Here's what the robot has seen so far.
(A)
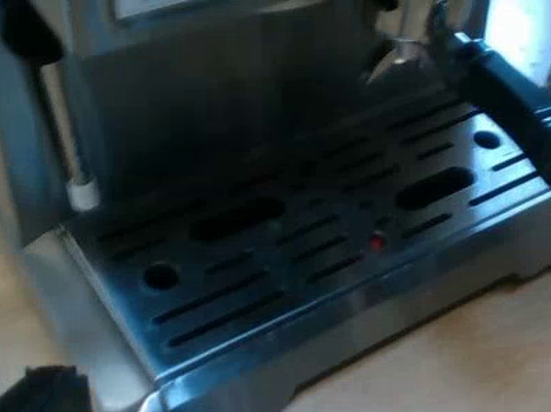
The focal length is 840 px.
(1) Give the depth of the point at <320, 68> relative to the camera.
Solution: It's 48.1 cm away.
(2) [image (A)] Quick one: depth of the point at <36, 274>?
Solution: Estimated at 42.8 cm.
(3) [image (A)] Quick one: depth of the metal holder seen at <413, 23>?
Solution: 40.1 cm from the camera.
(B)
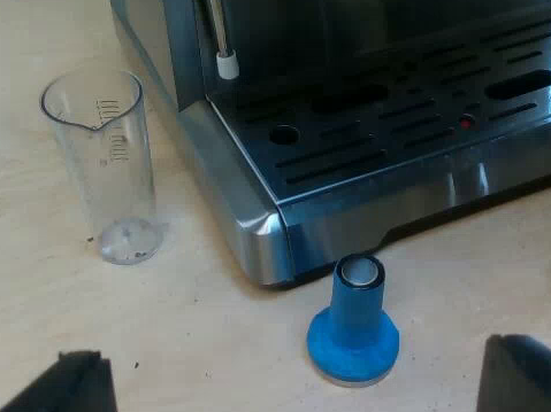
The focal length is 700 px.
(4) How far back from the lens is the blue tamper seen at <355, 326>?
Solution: Somewhere near 35.1 cm.
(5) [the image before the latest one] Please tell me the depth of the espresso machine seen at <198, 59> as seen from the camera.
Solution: The camera is 42.7 cm from the espresso machine seen at <198, 59>.
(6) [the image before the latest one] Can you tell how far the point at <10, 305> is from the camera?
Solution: The camera is 47.8 cm from the point at <10, 305>.
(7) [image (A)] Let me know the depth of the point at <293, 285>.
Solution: The camera is 42.3 cm from the point at <293, 285>.
